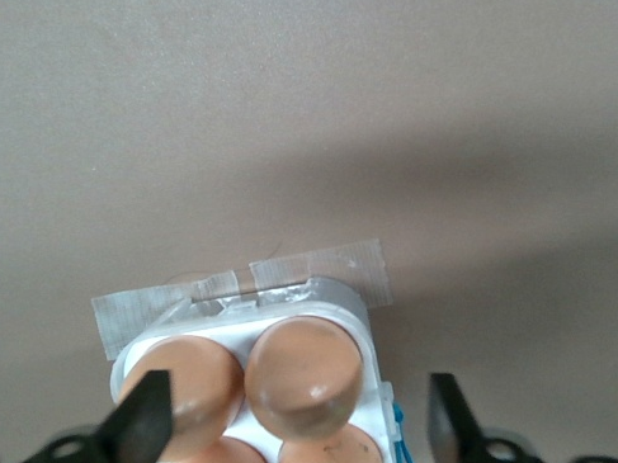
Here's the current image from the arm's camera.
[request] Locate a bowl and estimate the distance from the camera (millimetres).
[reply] I can't tell, because I don't see any bowl.
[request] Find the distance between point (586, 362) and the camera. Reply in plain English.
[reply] 213 millimeters.
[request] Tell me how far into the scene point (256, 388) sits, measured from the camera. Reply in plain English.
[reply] Depth: 174 millimeters.
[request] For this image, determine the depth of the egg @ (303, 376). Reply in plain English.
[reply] Depth: 172 millimeters.
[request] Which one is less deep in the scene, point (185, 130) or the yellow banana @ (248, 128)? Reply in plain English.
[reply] I can't tell, because I don't see any yellow banana.
